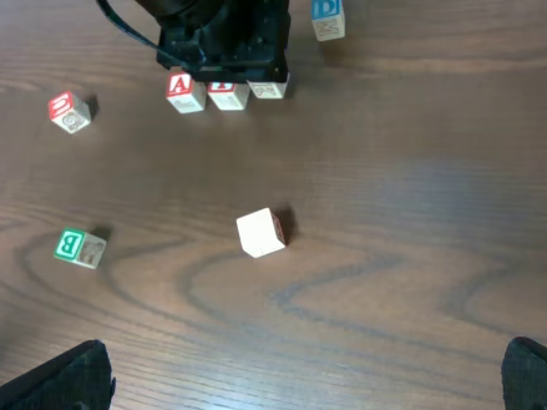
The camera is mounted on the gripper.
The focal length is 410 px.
**Question:** Ignoring left-right and up-down, how far ahead of the fingers along the tool axis is the block near <258, 224>? Round it.
**Answer:** 24 cm.

**Question:** up/down in my cam frame to face the red-faced cube near <227, 92>
**Answer:** Up.

**Question:** How much does the wrist need to advance for the fingertips to be even with the red-faced cube near <227, 92>? Round it.
**Answer:** 35 cm.

**Question:** Should the end effector go left or right so it's aligned with the red-faced cube near <227, 92>?
**Answer:** Left.

